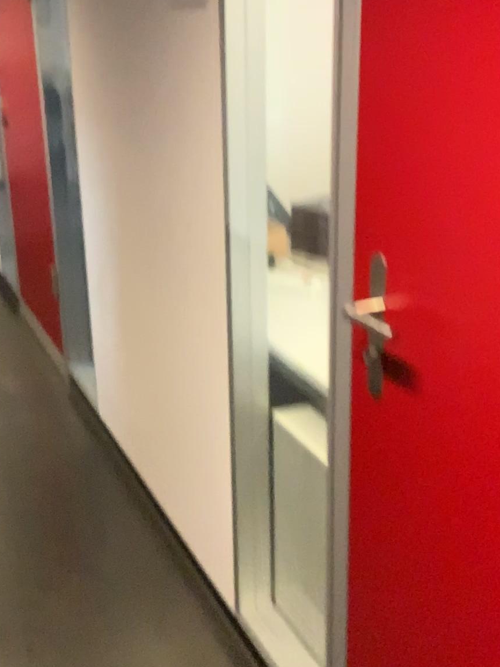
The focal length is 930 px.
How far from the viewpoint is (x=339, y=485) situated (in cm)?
163

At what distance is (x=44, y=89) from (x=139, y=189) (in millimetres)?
1525

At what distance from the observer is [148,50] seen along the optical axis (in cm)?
225

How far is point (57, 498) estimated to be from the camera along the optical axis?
3085mm

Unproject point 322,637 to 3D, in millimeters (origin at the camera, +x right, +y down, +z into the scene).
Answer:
(135, 573, 1791)

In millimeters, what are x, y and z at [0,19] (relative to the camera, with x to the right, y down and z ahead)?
(-1023, -1286, 3750)

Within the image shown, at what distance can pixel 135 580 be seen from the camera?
264 centimetres

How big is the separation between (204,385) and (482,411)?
103 centimetres

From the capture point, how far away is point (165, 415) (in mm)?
2539

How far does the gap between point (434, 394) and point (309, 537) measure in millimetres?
800

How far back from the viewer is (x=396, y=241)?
4.49 ft

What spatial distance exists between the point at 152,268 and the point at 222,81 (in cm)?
73

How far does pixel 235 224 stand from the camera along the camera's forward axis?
1.96 m

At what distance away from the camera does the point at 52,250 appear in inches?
160

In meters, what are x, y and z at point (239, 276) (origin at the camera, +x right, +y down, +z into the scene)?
(-0.02, -0.12, 2.01)

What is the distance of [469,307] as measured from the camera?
1219mm

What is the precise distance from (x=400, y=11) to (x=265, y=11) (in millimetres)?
602

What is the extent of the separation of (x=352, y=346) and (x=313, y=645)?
0.80 m
